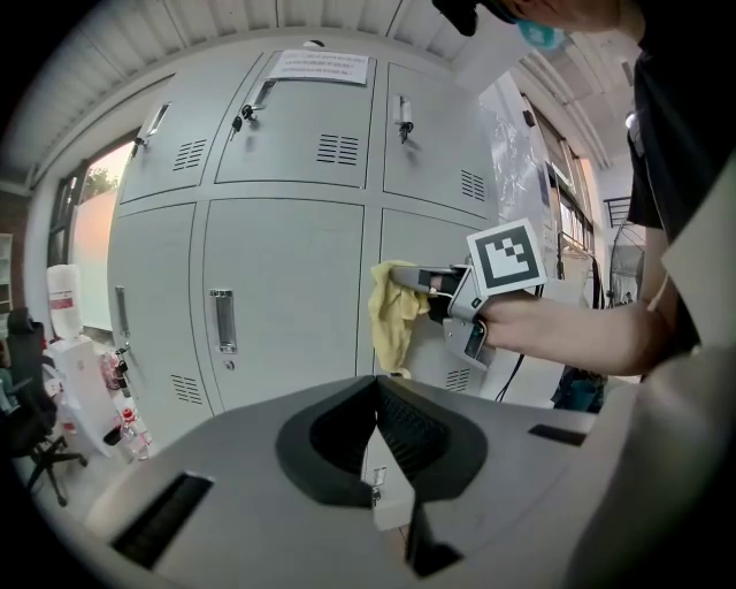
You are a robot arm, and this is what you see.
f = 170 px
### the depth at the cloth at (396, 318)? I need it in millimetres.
268

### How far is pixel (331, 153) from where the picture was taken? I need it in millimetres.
246

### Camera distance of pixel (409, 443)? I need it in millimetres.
70

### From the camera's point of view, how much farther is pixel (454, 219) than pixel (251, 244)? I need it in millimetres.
83

